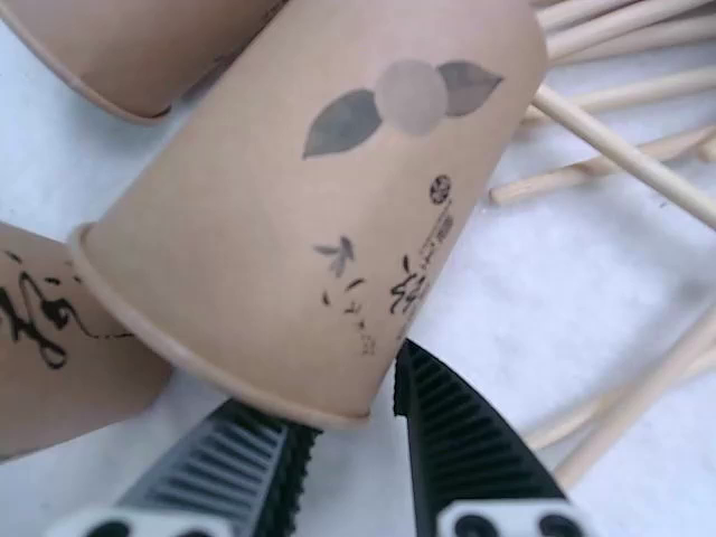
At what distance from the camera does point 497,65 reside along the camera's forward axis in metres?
0.10

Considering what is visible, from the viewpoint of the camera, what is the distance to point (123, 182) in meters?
0.17

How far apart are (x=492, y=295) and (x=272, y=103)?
0.08 m

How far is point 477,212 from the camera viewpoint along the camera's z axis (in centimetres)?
14.0

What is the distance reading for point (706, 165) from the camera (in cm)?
12.7

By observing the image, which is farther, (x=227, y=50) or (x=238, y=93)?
(x=227, y=50)

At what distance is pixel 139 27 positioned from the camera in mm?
136

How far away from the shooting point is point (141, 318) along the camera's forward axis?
0.277 feet

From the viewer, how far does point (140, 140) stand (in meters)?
0.17

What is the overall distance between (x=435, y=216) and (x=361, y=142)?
0.072 ft

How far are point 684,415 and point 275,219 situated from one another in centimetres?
11.2

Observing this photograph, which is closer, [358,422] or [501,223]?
[358,422]

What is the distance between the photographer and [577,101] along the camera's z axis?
0.13m

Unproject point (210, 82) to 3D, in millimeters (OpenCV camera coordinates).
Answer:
(-44, -59, 167)

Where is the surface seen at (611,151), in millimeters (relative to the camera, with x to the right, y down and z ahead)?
(62, -26, 120)

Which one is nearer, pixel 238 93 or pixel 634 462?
pixel 238 93

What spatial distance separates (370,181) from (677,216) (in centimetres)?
8.6
